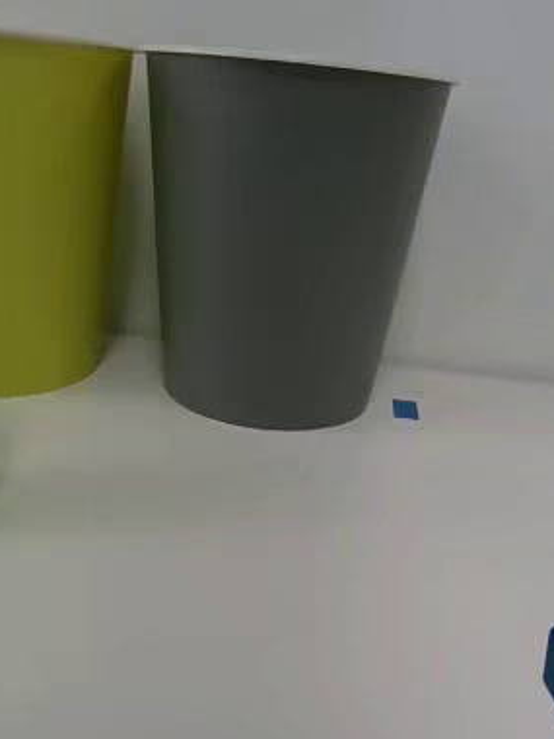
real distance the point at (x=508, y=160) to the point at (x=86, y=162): 32.9 cm.
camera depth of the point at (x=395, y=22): 58.3 cm.
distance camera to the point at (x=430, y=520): 42.8 cm.
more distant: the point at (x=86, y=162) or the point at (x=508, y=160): The point at (x=508, y=160).
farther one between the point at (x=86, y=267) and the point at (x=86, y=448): The point at (x=86, y=267).
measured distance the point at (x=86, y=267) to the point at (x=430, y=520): 29.0 cm.
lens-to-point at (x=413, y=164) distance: 47.9 cm.
